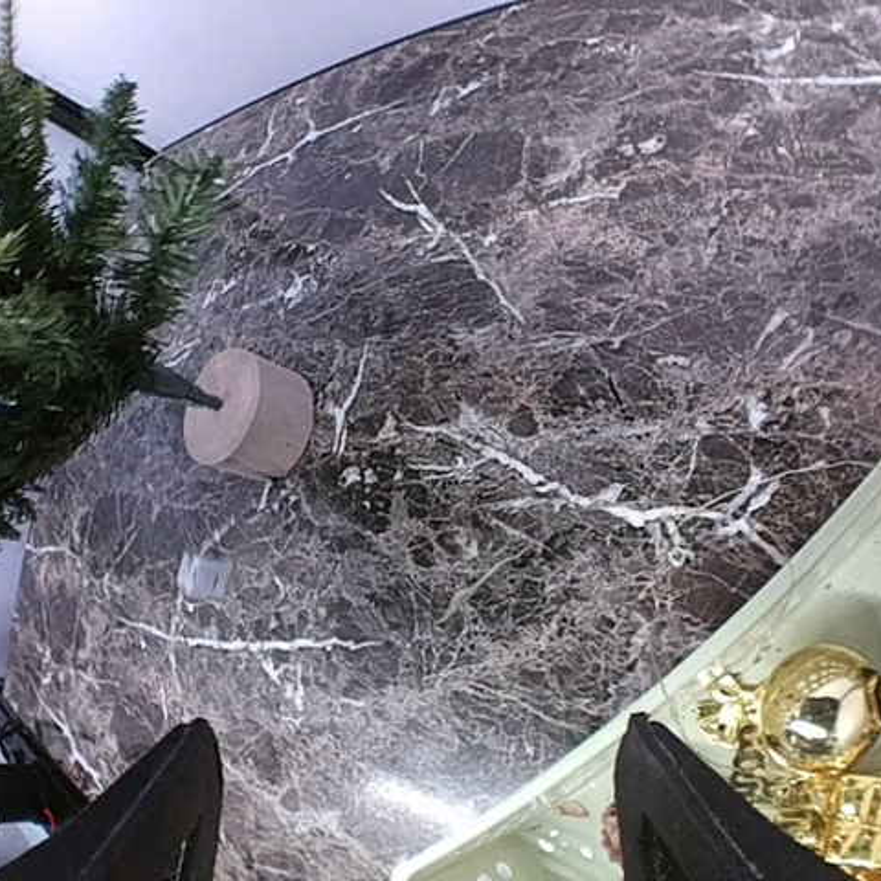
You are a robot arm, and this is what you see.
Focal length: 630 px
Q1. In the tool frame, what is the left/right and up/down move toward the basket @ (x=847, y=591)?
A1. Right 167 mm, down 52 mm.

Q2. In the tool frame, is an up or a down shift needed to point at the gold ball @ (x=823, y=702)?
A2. Down.

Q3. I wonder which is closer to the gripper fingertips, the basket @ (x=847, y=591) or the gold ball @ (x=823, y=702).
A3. The gold ball.

